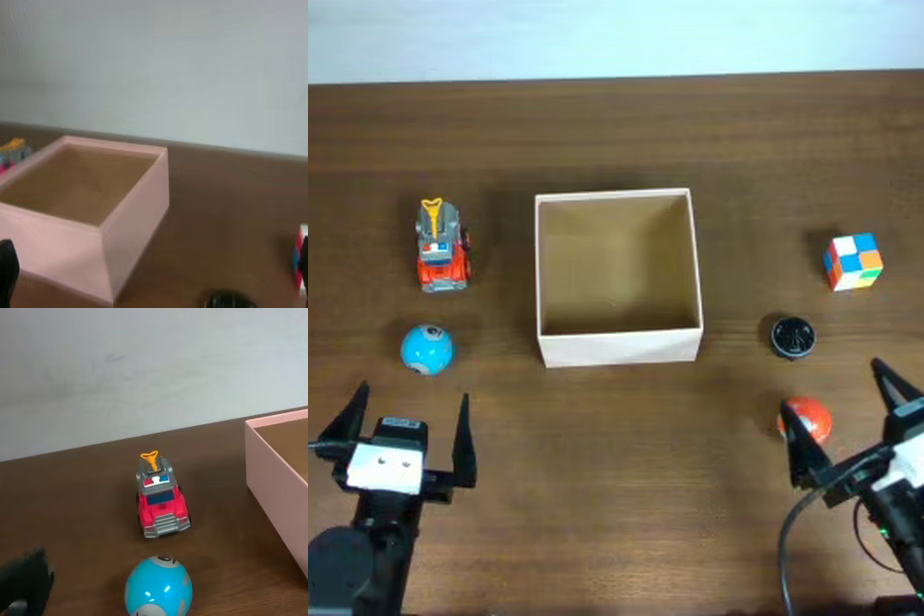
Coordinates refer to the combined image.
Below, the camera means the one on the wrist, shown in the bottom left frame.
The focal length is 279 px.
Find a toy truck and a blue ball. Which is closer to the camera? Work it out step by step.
Toy truck: pixel (160, 504), depth ≈ 33.6 cm
Blue ball: pixel (157, 586), depth ≈ 22.6 cm
Depths: 22.6 < 33.6
Closer: blue ball
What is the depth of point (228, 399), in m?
0.620
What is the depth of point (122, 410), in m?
0.601
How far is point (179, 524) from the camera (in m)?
0.330
